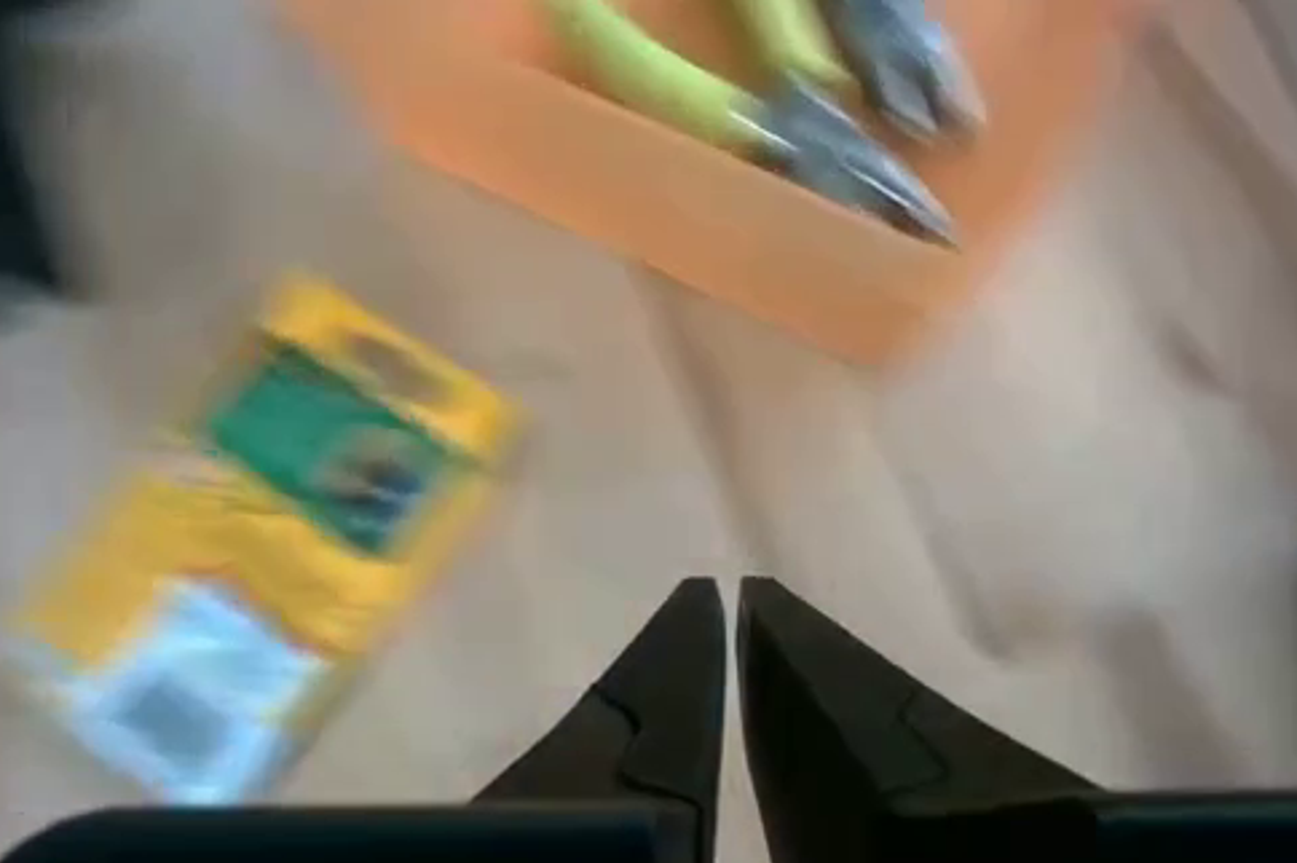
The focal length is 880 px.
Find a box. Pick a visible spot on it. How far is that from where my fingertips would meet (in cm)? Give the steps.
Where the fingertips would meet: pixel (748, 630), depth ≈ 10.9 cm
Box: pixel (288, 513), depth ≈ 21.1 cm
Forward = object depth − fingertip depth = 21.1 − 10.9 = 10.2 cm
Right of the fingertips ≈ -10.1 cm
Down from the fingertips ≈ -1.1 cm
Straight-line distance = √(forward² + right² + down²) = √(10.2² + (-10.1)² + (-1.1)²) = 14.4 cm
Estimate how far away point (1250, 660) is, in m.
0.201
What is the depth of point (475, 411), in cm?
22.0
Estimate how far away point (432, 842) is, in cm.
3.4
